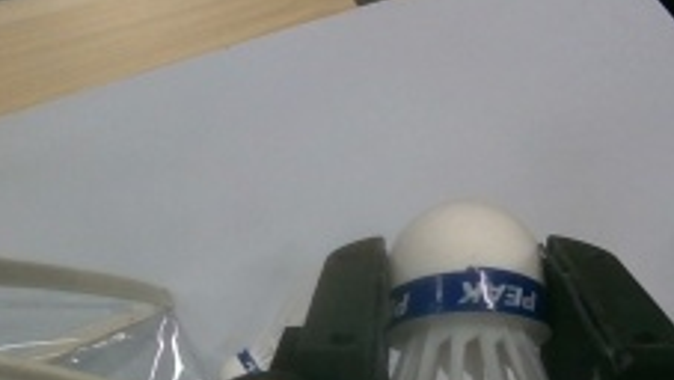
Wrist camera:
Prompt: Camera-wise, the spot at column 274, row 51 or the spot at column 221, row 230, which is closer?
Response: The spot at column 221, row 230.

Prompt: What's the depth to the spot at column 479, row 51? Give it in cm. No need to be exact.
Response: About 52 centimetres.

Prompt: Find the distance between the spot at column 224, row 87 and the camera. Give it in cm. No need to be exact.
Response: About 45 centimetres.

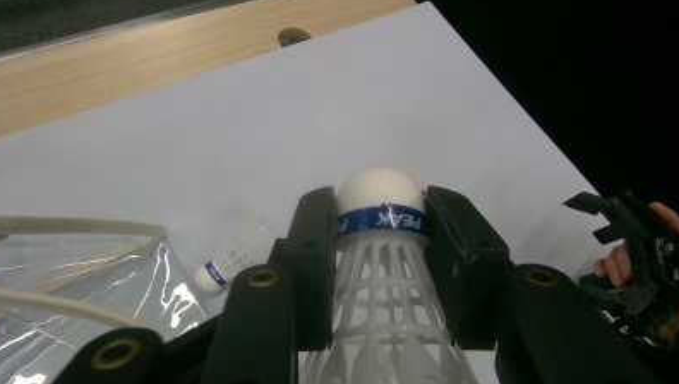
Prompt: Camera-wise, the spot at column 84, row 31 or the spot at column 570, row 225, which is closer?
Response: The spot at column 570, row 225.

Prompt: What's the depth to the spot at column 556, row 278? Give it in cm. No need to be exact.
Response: About 7 centimetres.

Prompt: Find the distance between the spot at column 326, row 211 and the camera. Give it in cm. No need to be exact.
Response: About 10 centimetres.

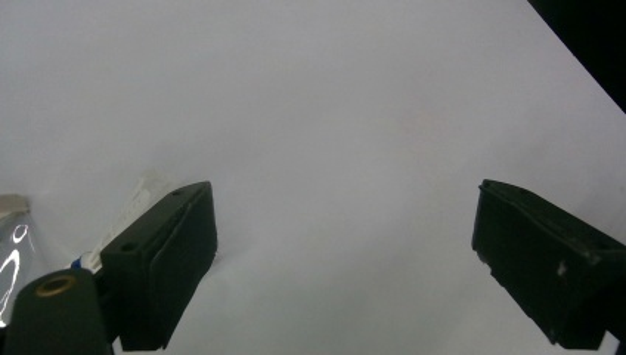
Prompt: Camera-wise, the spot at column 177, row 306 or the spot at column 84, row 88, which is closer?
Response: The spot at column 177, row 306.

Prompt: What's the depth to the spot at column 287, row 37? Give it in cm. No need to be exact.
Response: About 28 centimetres.

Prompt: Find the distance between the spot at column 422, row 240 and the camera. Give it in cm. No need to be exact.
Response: About 25 centimetres.

